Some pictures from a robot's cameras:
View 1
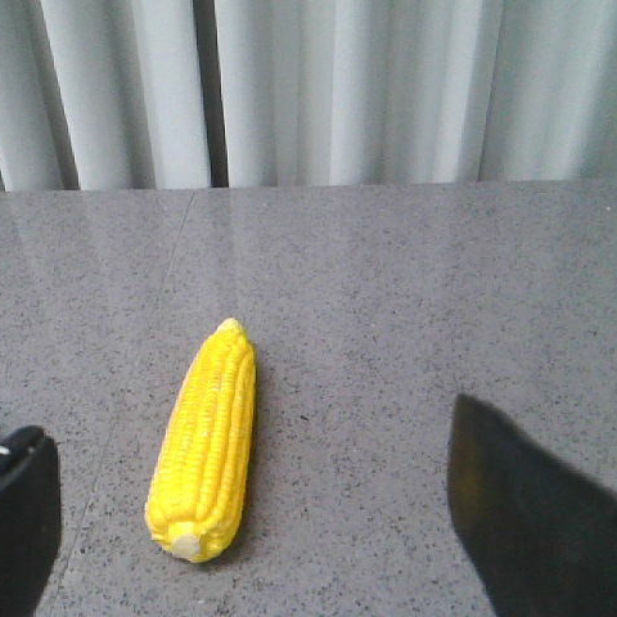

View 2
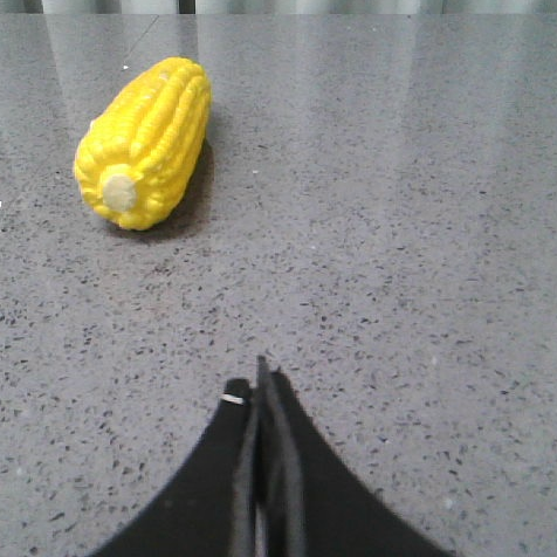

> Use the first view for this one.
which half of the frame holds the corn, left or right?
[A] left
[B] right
[A]
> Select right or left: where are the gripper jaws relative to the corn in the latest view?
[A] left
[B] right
[B]
